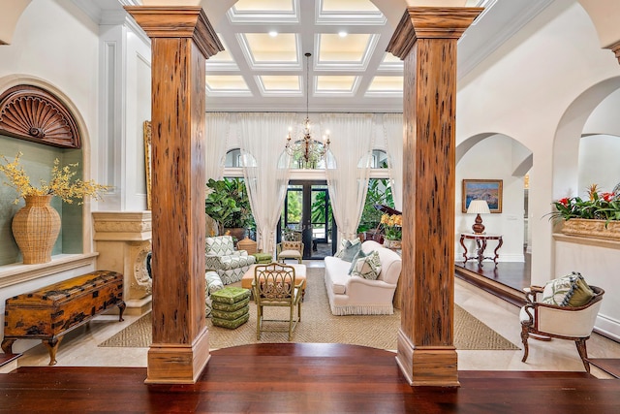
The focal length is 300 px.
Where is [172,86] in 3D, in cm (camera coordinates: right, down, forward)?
(-76, -67, 167)

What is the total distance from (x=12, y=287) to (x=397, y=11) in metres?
4.10

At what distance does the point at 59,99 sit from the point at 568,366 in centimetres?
618

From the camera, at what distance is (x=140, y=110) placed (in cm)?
458

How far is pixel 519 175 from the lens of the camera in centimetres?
689

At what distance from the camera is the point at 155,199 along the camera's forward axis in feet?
5.49

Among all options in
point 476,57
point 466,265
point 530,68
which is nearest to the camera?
point 530,68

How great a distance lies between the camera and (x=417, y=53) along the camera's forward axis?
1.69 meters

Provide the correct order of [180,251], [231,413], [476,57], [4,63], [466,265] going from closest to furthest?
[231,413] → [180,251] → [4,63] → [476,57] → [466,265]

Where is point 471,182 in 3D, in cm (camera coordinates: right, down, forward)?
(367, -55, 684)

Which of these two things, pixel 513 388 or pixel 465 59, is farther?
pixel 465 59

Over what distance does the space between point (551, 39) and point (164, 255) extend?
5047 mm

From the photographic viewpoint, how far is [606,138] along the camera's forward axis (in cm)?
664

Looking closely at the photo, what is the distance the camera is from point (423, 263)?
1673mm

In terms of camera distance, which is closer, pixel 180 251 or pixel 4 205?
pixel 180 251

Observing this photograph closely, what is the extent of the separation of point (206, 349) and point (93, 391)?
0.59 metres

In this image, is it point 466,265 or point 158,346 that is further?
point 466,265

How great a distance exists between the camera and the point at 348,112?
7461 mm

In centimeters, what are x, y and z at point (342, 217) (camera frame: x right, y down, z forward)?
(81, 27, 751)

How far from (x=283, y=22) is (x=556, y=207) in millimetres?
4311

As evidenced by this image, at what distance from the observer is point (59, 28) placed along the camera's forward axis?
136 inches

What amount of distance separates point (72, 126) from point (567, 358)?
6.17 metres

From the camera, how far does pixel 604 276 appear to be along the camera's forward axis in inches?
133
